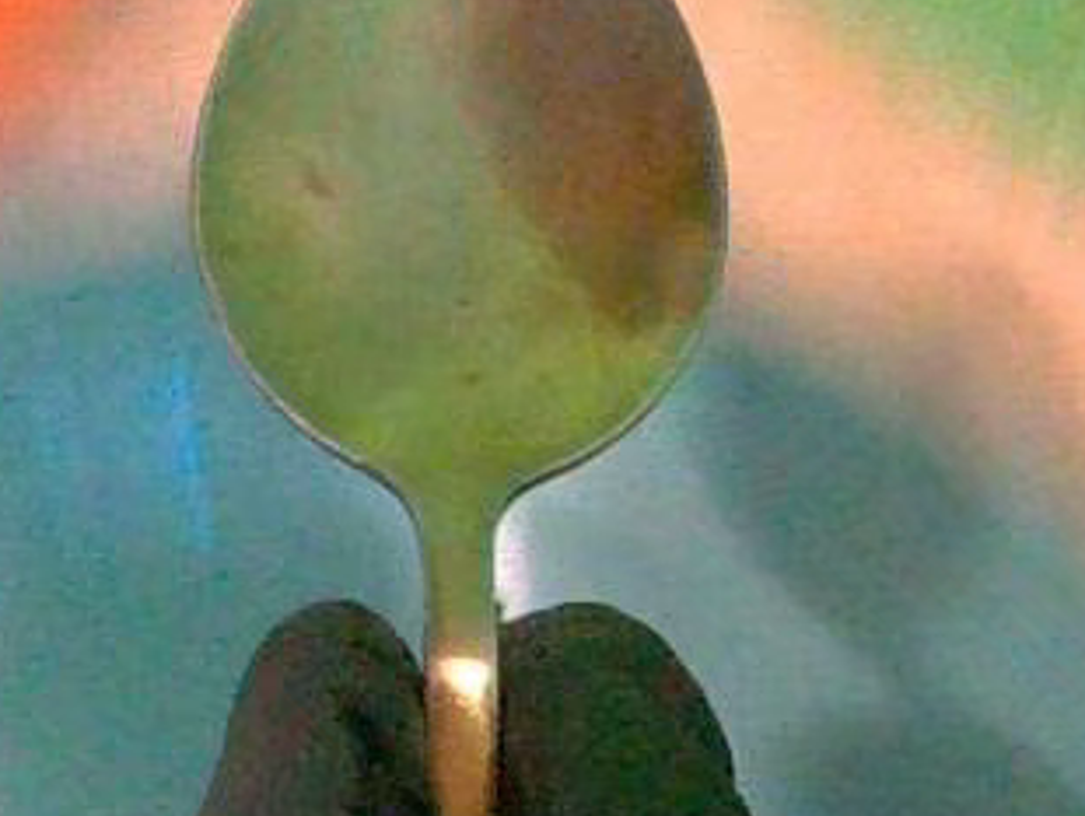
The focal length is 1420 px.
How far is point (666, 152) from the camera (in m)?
0.118
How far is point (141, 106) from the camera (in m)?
0.231
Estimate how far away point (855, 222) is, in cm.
20.0
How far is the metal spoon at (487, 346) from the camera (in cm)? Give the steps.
Actual size ≈ 3.9 cm
Edge pixels: (300, 424), (724, 249)
Size in pixels = √((724 − 300)² + (424 − 249)²) = 459 px
Distance = focal length × actual size ÷ size in pixels = 1420 × 3.9 ÷ 459 = 12.1 cm
